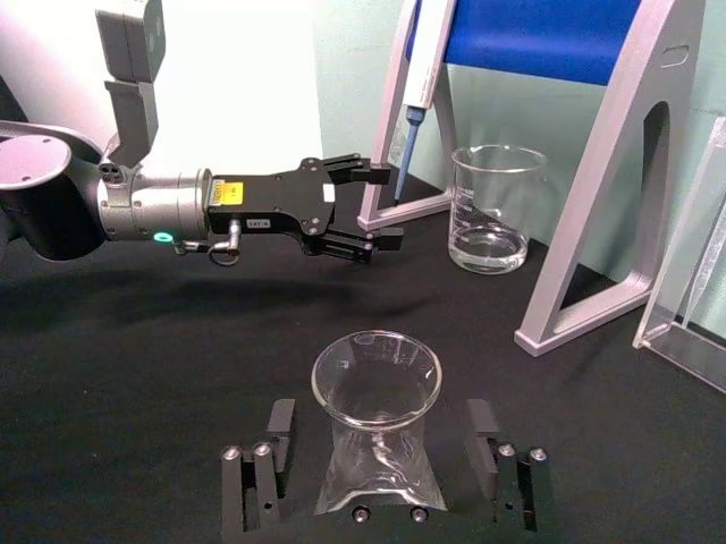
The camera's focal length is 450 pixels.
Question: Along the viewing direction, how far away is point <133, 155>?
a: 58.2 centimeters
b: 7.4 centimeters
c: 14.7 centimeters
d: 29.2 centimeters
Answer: d

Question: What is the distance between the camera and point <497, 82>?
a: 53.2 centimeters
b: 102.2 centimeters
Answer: a

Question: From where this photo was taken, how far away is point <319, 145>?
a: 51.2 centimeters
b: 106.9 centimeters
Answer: b

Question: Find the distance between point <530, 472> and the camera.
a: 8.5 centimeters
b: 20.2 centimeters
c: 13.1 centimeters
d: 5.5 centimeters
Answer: c

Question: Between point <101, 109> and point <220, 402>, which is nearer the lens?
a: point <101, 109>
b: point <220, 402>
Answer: b

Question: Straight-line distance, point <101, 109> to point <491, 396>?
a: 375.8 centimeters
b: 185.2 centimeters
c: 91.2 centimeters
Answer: c

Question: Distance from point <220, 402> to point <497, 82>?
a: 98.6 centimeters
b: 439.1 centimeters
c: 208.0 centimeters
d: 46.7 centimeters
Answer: d

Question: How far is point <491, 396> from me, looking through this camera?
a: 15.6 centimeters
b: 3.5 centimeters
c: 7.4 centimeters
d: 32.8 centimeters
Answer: d

